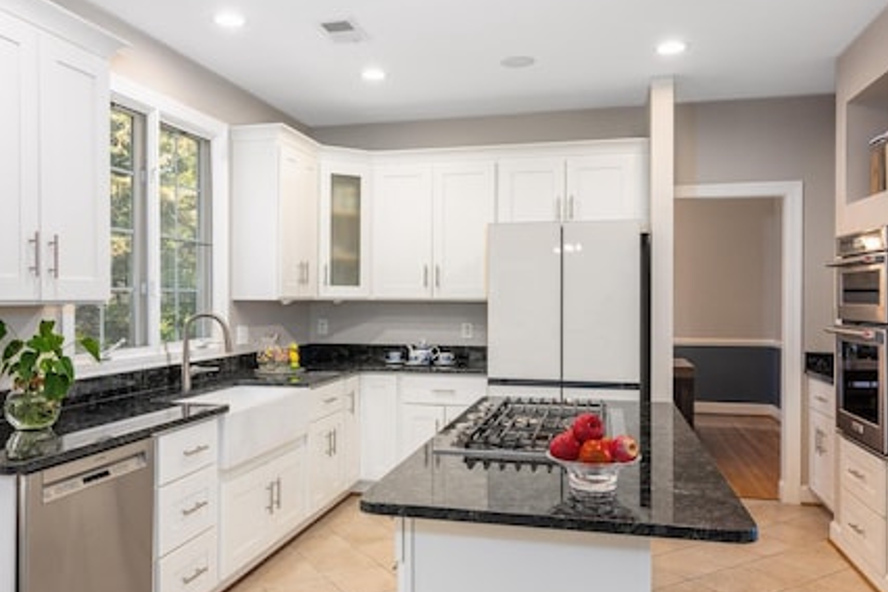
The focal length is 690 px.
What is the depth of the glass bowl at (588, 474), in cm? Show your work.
Edge pixels: (548, 457), (638, 462)
Physical size ≈ 20.8 cm
Apparent size = √((638 − 548)² + (462 − 457)²) = 90 px
Depth = focal length × physical size ÷ apparent size = 690 × 20.8 ÷ 90 = 159.5 cm
